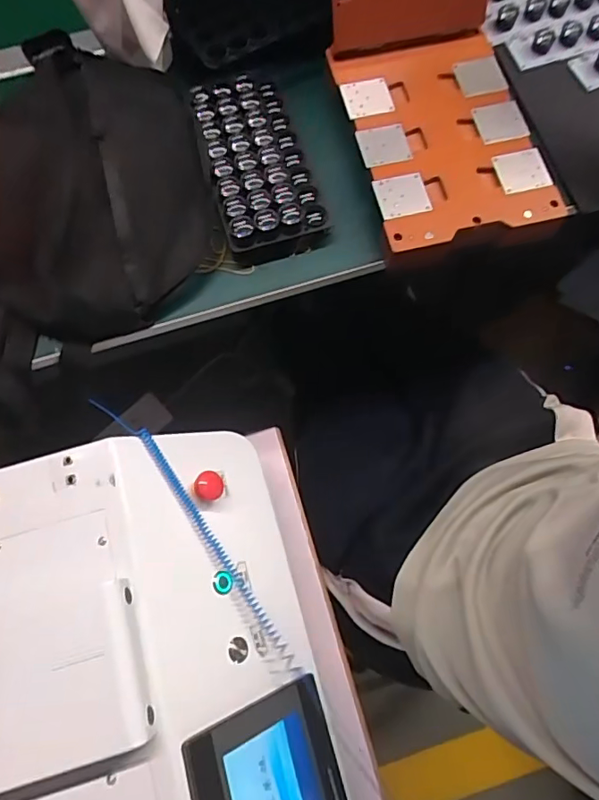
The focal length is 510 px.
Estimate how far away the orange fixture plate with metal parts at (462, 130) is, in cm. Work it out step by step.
Opposite edges: (328, 51), (567, 213)
Real span ≈ 28.7 cm
Span in pixels = √((567 - 328)² + (213 - 51)²) = 289 px
Depth = focal length · real span / span in pixels = 510 · 28.7 / 289 = 50.6 cm
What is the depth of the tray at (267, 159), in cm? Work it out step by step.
Opposite edges: (238, 76), (285, 257)
Real span ≈ 18.6 cm
Span in pixels = √((285 - 238)² + (257 - 76)²) = 187 px
Depth = focal length · real span / span in pixels = 510 · 18.6 / 187 = 50.7 cm
